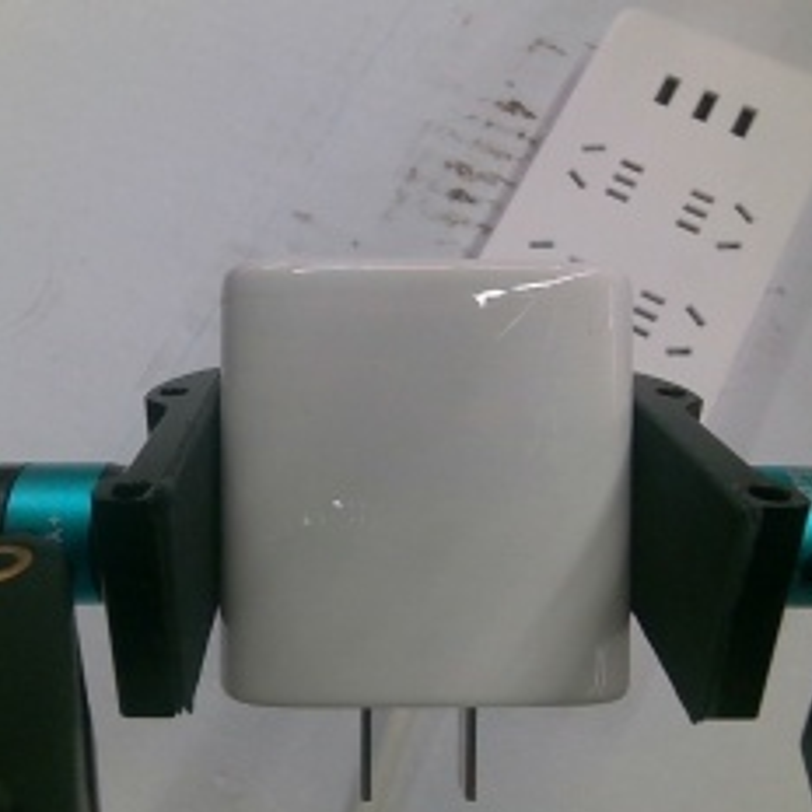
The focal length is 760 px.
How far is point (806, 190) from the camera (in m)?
0.251
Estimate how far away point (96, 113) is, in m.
0.310
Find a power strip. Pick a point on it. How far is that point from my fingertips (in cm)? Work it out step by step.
Where the fingertips would meet: at (411, 470), depth: about 11.4 cm
Power strip: at (670, 180), depth: about 25.5 cm
Ahead = object depth - fingertip depth = 25.5 - 11.4 = 14.1 cm
Right of the fingertips: about 9.9 cm
Down from the fingertips: about -8.8 cm
Total distance = sqrt(ahead^2 + right^2 + down^2) = sqrt(14.1^2 + 9.9^2 + (-8.8)^2) = 19.3 cm
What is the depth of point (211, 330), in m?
0.278
